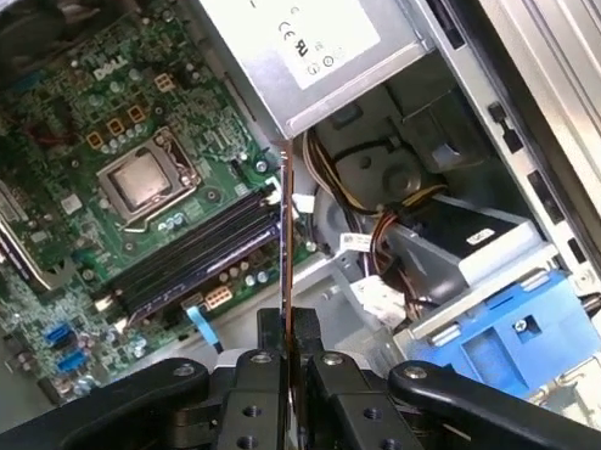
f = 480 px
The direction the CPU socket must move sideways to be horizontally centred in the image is right.
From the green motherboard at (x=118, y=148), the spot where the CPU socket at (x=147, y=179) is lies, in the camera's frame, 22 millimetres right, 23 millimetres down and 2 millimetres back.
